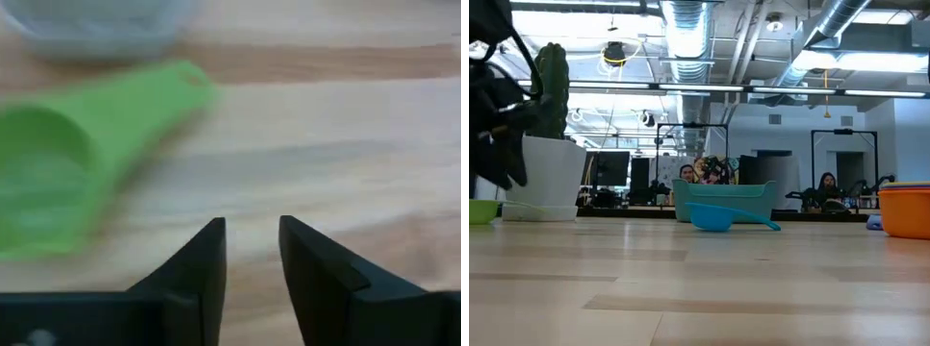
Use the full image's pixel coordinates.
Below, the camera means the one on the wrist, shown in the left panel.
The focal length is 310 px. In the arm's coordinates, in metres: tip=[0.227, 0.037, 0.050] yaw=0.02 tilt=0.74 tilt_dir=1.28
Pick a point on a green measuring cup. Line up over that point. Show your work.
Green measuring cup: pixel (28, 173)
Going straight down, the gripper lands at: (209, 253)
Error right in the picture ~ -0.092 m
Error up in the picture ~ 0.033 m
Picture right, in the arm's axes = (cos(yaw), sin(yaw)) = (cos(0.02), sin(0.02)) = (1.000, 0.020)
Picture up, in the arm's axes = (-sin(yaw), cos(yaw)) = (-0.020, 1.000)
Move = error right * picture right + error up * picture up = -0.092 * (1.000, 0.020) + 0.033 * (-0.020, 1.000) = (-0.093, 0.031) m
Goal = tip + move = (0.227, 0.037) + (-0.093, 0.031) = (0.134, 0.068) m
Length of the move = sqrt((-0.093)**2 + 0.031**2) = 0.098 m
Lined up to begin with (within 0.02 m)? 0.098 >= 0.02, so no
